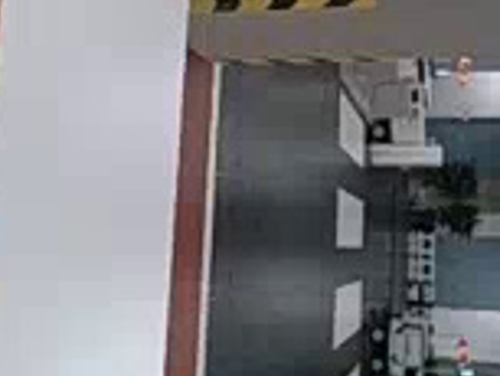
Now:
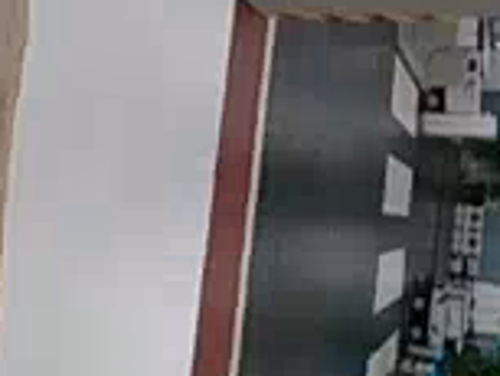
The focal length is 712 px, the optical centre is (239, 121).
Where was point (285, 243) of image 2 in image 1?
[244, 283]
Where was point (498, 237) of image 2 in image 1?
[450, 262]
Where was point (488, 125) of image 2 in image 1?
[434, 154]
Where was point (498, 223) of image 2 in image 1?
[449, 249]
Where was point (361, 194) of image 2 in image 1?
[314, 229]
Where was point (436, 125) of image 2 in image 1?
[383, 156]
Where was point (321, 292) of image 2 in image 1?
[281, 332]
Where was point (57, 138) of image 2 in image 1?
[18, 259]
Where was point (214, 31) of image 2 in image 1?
[162, 125]
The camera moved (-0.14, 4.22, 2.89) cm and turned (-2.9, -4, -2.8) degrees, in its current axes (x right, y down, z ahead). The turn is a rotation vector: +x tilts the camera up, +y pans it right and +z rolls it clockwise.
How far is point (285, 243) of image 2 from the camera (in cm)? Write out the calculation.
Same point in image 1: (244, 283)
Lens distortion: small
Without the rotation = (244, 283) rotated by (2.9, 4, 2.8) degrees = (287, 247)
Disparity in y = 247 − 243 = 4 px, too small to triangulate
Estimated depth ≈ 384.9 cm
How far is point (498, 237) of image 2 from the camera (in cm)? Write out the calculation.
Same point in image 1: (450, 262)
Lens distortion: small
Without the rotation = (450, 262) rotated by (2.9, 4, 2.8) degrees = (497, 239)
Disparity in y = 239 − 237 = 2 px, too small to triangulate
Estimated depth ≈ 1396.6 cm
